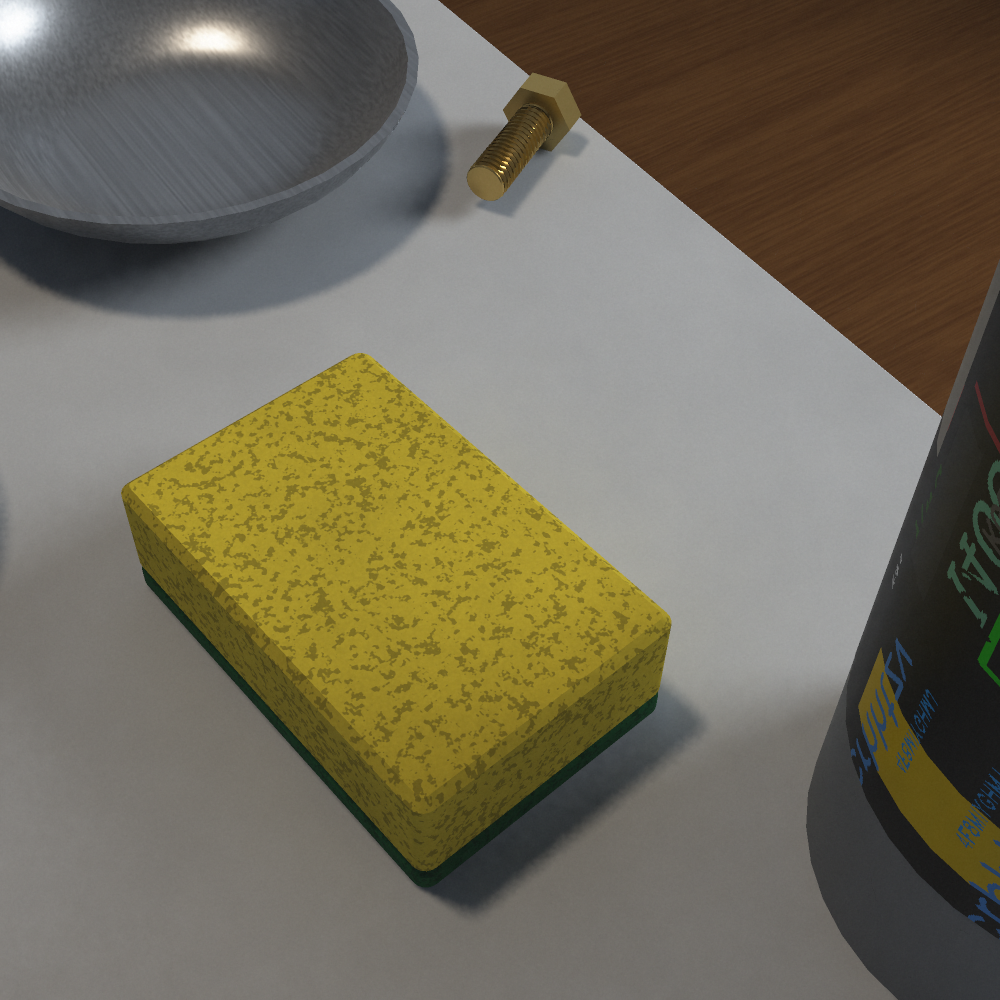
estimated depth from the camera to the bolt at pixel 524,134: 413 mm
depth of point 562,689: 272 mm
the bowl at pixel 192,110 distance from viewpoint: 434 mm
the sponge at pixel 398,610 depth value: 283 mm
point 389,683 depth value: 272 mm
